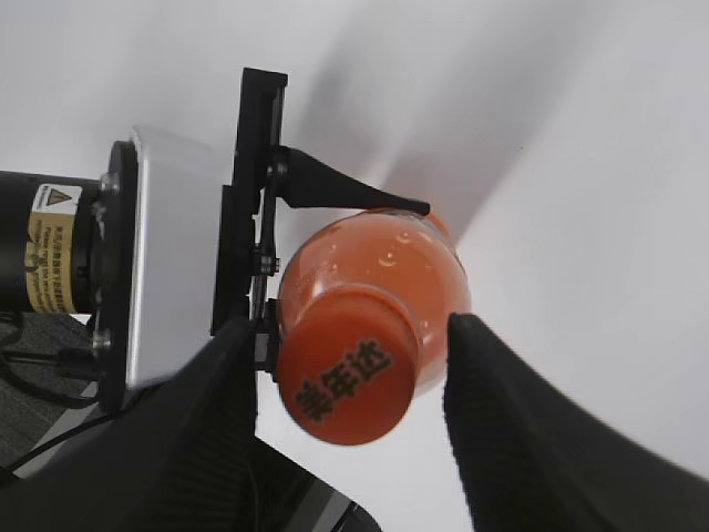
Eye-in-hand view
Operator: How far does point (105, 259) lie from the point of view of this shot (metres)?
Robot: 0.157 m
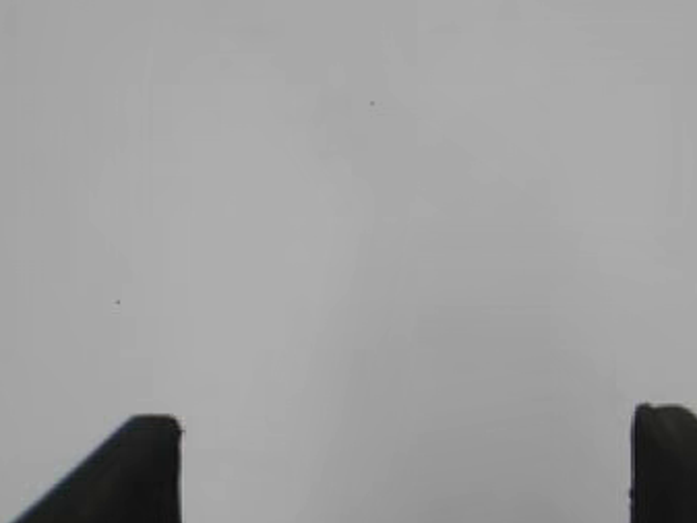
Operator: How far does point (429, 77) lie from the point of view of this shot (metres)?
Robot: 0.477 m
